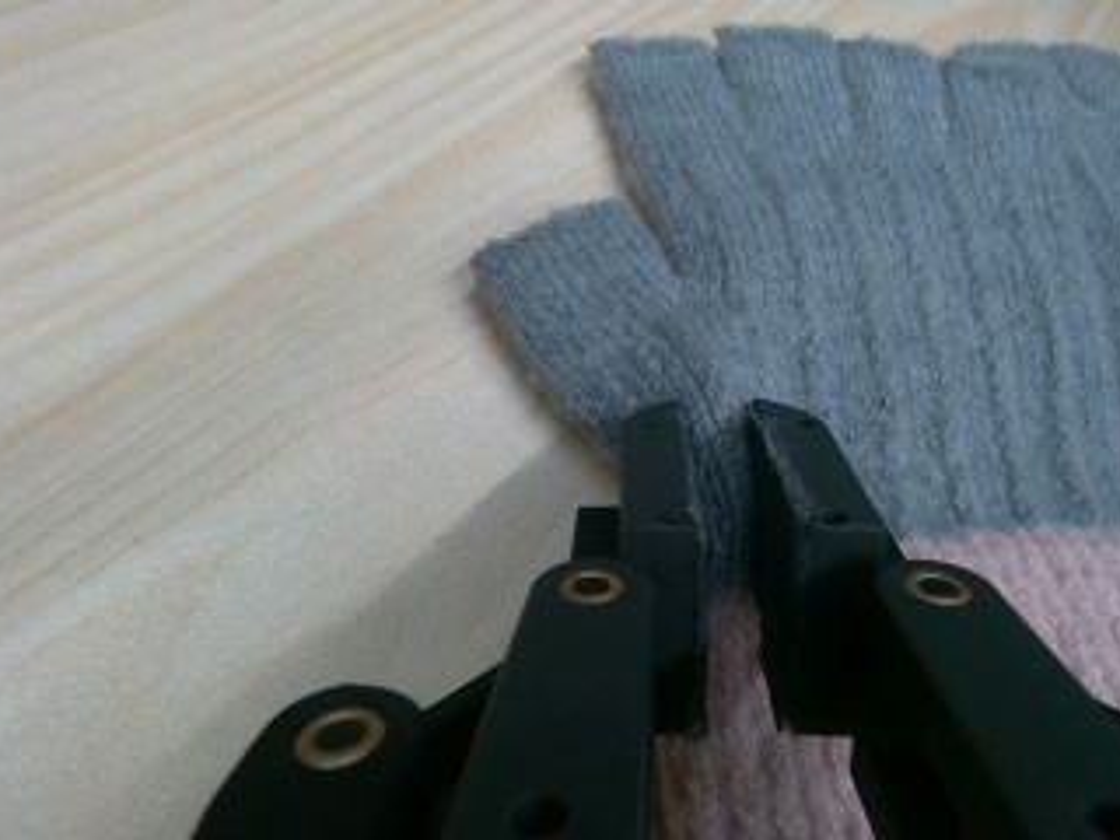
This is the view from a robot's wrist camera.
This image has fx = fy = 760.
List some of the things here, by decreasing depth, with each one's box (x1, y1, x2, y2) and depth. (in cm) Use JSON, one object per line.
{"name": "black plastic part", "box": [616, 402, 707, 735], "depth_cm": 9.3}
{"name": "black plastic part", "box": [749, 402, 903, 735], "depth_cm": 9.1}
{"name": "black plastic part", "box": [441, 564, 651, 840], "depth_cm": 6.3}
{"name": "black plastic part", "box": [196, 686, 430, 840], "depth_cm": 6.3}

